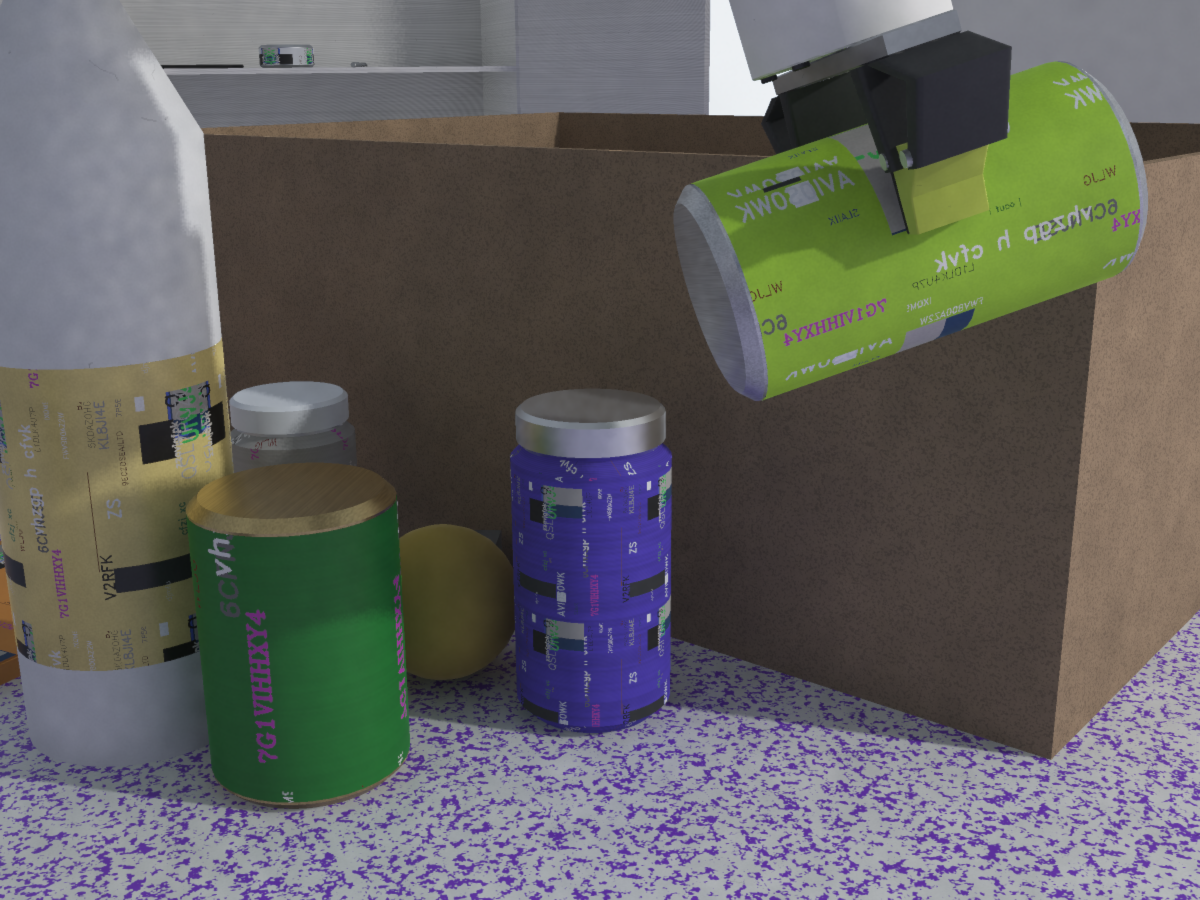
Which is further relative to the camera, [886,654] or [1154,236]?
[886,654]

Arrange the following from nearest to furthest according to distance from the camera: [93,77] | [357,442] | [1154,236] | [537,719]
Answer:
[93,77]
[1154,236]
[537,719]
[357,442]

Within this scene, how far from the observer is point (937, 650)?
0.522m

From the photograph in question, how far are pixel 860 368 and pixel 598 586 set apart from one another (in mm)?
134

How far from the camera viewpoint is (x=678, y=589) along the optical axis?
0.603m

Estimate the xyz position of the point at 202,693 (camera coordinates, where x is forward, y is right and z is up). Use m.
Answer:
(0.511, -0.155, -0.095)

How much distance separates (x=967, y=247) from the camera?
1.174 feet

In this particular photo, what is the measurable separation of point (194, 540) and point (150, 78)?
164 mm

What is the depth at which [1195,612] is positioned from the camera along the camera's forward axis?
2.075ft

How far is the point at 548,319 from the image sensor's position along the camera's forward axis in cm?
61.8

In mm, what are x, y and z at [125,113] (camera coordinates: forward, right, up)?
(450, -162, 115)

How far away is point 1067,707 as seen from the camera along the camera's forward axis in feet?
1.658

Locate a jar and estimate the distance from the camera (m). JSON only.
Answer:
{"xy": [592, 558], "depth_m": 0.497}

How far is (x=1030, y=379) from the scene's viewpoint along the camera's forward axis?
473mm

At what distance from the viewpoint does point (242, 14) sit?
2264 mm

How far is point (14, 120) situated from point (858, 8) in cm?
28.0

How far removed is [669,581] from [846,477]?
8.3 cm

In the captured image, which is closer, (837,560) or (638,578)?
(638,578)
